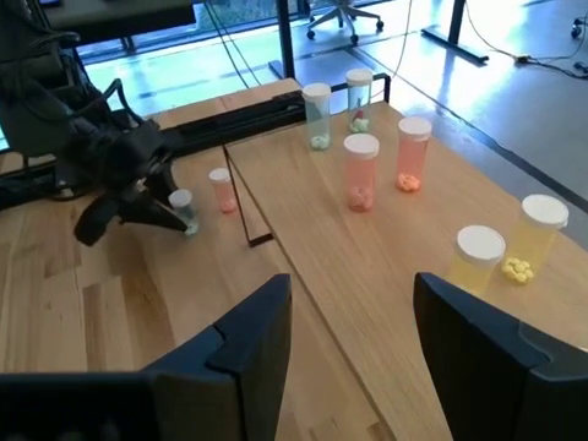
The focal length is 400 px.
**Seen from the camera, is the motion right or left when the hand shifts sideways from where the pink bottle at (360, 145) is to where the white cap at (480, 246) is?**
Right

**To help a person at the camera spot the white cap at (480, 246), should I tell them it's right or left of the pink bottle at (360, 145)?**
Right

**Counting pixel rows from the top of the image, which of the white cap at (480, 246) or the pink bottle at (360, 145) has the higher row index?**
The white cap

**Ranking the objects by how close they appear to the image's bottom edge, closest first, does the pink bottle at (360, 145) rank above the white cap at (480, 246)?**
No

